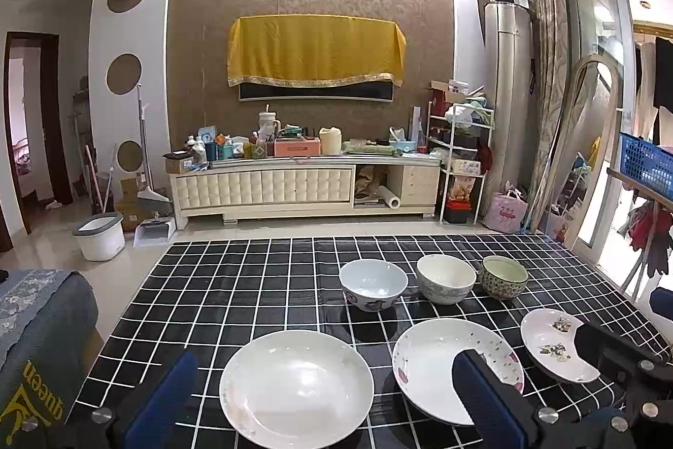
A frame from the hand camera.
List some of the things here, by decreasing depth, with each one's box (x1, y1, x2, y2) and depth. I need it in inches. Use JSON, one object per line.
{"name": "pink bag", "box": [483, 193, 528, 233], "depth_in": 69.4}
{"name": "white TV cabinet", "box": [168, 155, 440, 230], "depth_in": 68.5}
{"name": "orange box", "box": [274, 138, 321, 157], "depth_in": 65.1}
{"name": "orange box", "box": [430, 81, 467, 104], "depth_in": 64.9}
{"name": "white dustpan", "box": [133, 216, 176, 247], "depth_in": 64.8}
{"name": "orange box", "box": [120, 173, 147, 202], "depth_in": 63.1}
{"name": "yellow cloth", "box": [228, 14, 406, 87], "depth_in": 61.1}
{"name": "white trash bin", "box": [72, 212, 125, 261], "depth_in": 52.1}
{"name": "green bowl", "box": [480, 255, 529, 300], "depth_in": 21.3}
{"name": "white bowl", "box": [416, 254, 477, 305], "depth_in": 21.1}
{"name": "white bowl", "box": [339, 259, 408, 312], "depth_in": 20.2}
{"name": "white plate", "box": [392, 318, 524, 426], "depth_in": 15.2}

